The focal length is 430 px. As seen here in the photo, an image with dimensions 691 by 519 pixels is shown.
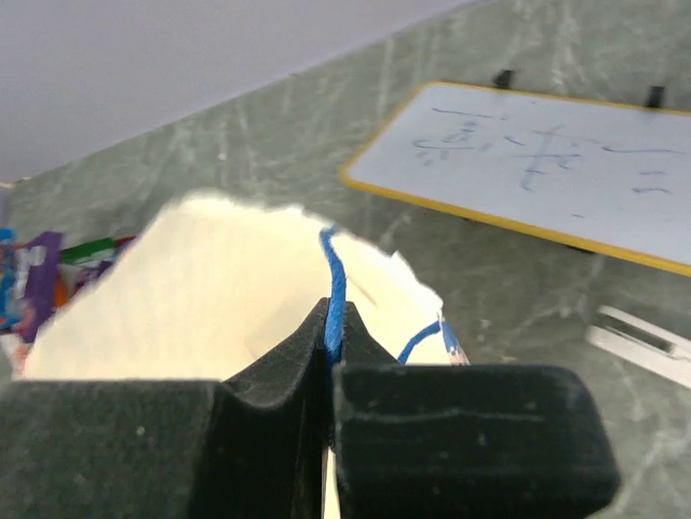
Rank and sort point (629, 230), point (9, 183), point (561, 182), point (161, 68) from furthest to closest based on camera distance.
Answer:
point (9, 183)
point (161, 68)
point (561, 182)
point (629, 230)

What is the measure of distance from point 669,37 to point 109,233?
791mm

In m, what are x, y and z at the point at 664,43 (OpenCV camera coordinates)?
(0.323, -0.221, 0.436)

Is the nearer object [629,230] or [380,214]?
[629,230]

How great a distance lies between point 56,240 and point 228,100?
0.309 m

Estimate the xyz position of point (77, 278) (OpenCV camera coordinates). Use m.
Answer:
(-0.367, 0.029, 0.558)

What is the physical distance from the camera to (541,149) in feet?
1.246

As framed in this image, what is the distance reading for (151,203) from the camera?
665 millimetres

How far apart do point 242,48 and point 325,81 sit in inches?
4.63

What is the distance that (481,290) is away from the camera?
453mm

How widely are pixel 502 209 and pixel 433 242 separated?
156mm

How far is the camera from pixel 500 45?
19.77 inches

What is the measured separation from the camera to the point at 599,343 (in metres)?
0.382

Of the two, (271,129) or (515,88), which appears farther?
(271,129)

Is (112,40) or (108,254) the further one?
(108,254)

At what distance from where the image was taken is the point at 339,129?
0.562m

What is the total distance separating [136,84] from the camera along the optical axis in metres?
0.607

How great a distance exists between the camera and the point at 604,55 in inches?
17.95

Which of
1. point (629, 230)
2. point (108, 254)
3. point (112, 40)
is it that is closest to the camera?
point (629, 230)

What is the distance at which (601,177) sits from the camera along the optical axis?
0.343 metres

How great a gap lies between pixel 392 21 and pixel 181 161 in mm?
372

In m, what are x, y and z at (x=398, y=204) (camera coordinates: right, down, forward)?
(0.054, -0.062, 0.509)

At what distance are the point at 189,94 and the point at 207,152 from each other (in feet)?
0.301
